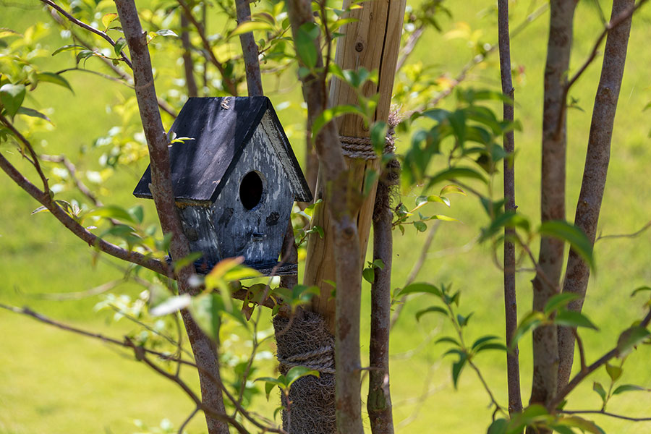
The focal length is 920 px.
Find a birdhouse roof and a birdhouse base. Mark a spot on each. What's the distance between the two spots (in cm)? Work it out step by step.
Birdhouse roof: at (221, 147), depth ≈ 101.5 cm
Birdhouse base: at (256, 267), depth ≈ 102.9 cm
Difference in the image plane ≈ 13.8 cm
Depth difference = 102.9 − 101.5 = 1.4 cm
Straight-line distance = √(difference in the image plane² + depth difference²) = √(13.8² + 1.4²) = 13.9 cm
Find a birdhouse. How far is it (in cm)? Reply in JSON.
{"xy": [233, 179], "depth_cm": 101.1}
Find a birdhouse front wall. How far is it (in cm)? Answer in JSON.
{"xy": [254, 205], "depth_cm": 109.0}
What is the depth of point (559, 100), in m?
0.764
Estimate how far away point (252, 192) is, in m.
1.099
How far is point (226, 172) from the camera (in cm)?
98.6
